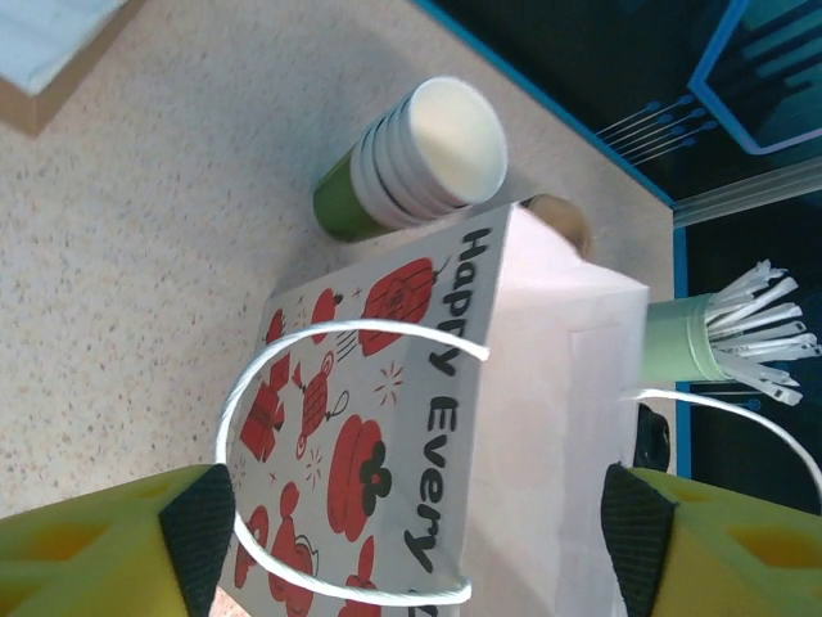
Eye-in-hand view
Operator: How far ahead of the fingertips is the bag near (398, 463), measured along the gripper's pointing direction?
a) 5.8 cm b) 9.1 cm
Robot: b
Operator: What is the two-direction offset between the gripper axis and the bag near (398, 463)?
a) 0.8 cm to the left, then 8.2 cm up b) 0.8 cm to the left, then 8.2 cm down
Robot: b
